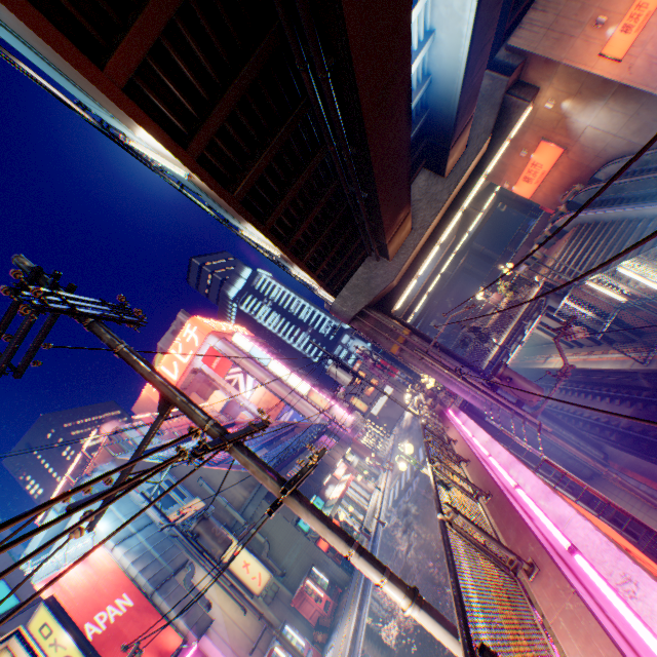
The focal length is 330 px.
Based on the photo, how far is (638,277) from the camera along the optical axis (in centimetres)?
1425

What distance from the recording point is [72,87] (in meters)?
5.57

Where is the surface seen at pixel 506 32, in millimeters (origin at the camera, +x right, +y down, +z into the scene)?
(10056, -16721, 18547)

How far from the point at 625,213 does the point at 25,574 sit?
29161mm

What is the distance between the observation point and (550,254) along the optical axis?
22.2 metres

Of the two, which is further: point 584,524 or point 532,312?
point 532,312

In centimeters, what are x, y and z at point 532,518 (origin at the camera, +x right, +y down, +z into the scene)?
(347, 325, 560)

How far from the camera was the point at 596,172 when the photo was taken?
2100cm

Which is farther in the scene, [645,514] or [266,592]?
[266,592]

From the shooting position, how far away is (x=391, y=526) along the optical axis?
1795 centimetres

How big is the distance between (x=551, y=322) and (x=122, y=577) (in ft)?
94.9

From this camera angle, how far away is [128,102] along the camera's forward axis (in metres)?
4.97

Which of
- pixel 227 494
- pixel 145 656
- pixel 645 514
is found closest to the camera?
pixel 145 656

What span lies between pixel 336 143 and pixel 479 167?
44.6 feet

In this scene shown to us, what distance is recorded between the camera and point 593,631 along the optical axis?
310cm

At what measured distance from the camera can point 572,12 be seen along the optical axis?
17.2 meters

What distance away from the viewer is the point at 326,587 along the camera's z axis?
17.8 m

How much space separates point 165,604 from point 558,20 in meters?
33.1

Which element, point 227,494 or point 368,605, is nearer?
point 368,605

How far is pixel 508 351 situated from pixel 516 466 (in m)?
16.2

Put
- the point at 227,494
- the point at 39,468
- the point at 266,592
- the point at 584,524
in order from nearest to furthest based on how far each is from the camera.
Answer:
the point at 584,524 < the point at 266,592 < the point at 227,494 < the point at 39,468

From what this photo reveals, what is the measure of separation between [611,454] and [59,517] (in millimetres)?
20571

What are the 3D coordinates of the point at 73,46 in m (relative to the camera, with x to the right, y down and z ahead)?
(-3.21, -3.55, 4.13)
